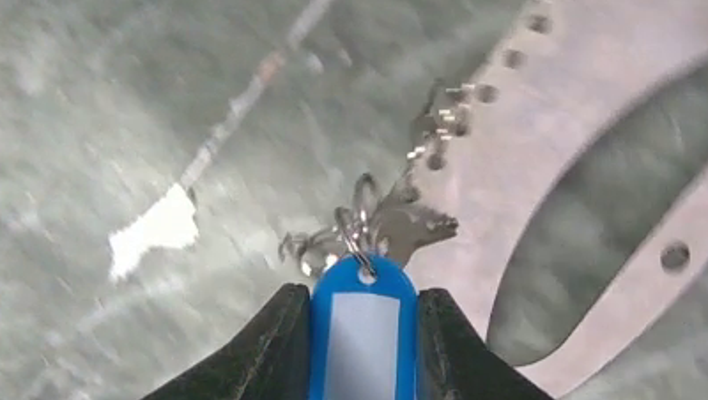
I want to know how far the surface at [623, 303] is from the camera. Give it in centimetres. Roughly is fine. Approx. 21cm.
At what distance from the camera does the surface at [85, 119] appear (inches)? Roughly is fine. Approx. 9in.
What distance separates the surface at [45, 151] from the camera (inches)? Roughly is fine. Approx. 9in.
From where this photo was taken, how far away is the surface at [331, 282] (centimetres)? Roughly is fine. Approx. 15cm.
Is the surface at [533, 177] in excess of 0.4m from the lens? Nope.
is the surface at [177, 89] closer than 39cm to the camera Yep.
